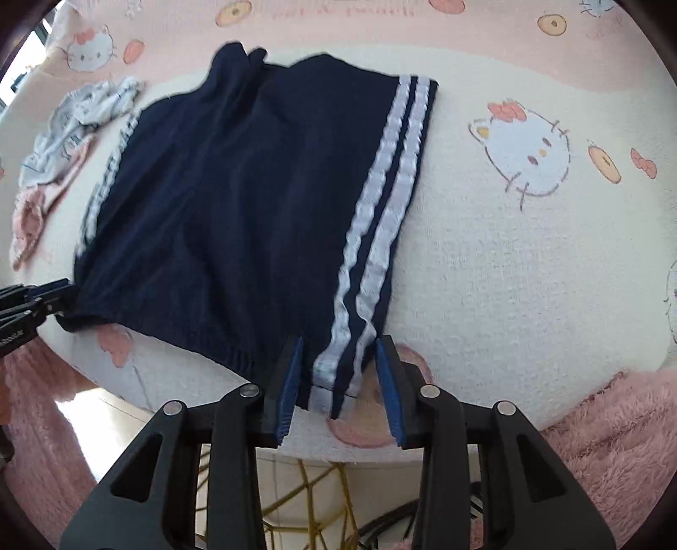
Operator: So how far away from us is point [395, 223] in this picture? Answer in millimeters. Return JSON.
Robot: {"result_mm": 158}
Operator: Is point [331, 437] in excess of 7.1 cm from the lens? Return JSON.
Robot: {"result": true}
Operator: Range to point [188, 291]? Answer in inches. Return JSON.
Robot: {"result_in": 6.0}
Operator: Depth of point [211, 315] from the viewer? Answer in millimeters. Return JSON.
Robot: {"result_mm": 146}
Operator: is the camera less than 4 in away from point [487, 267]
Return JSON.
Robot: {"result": false}
